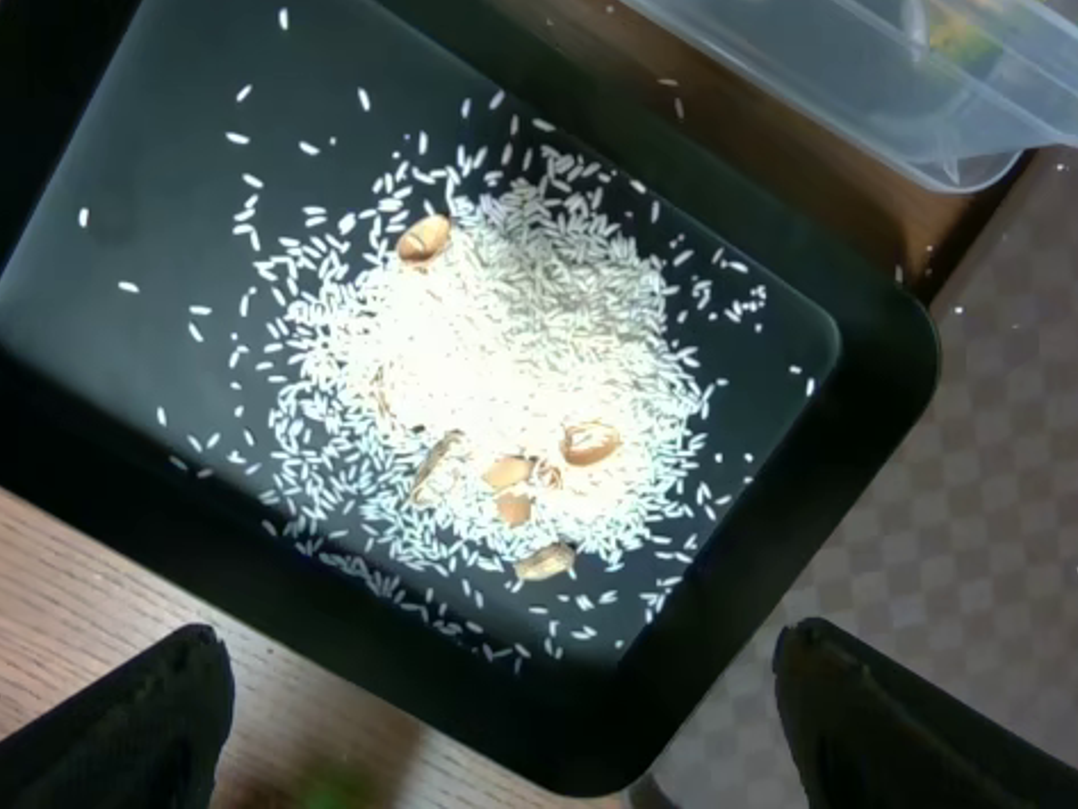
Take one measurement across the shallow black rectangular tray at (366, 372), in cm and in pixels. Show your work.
Actual size ≈ 18.7 cm
Edge pixels: (232, 612), (548, 49)
Apparent size = √((548 − 232)² + (612 − 49)²) = 646 px
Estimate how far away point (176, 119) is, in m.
0.228
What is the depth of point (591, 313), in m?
0.240
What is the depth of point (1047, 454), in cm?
25.5
